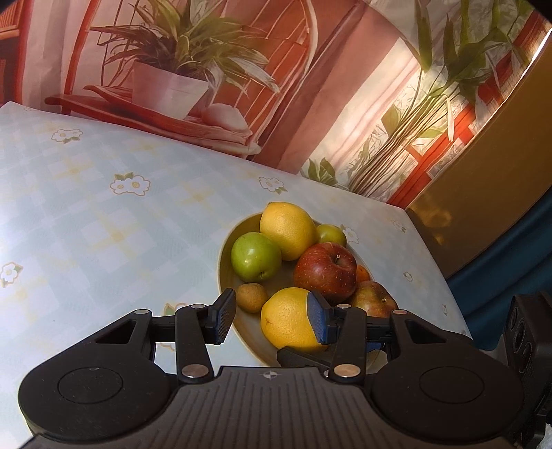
the depth at the surface at x=152, y=248? Measure in centimetres.
Answer: ~22 cm
Compute the depth of the surface at x=307, y=390 in camera coordinates. Measure in centimetres.
Answer: ~5 cm
Which is further off, the surface at x=466, y=198 or the surface at x=415, y=235?
Answer: the surface at x=466, y=198
How far away from the viewer does the surface at x=99, y=139 sit? Measure in centimetres.
Answer: ~27 cm
How far back from the lens is the surface at x=304, y=326? Measure in centimetres.
Answer: ~17 cm
What is the depth value of the surface at x=412, y=236? Measure in centimetres.
Answer: ~51 cm
If you measured straight from the surface at x=99, y=139 to the surface at x=307, y=390 with a ruler, what would you get? Measure in centimetres.
Answer: ~36 cm
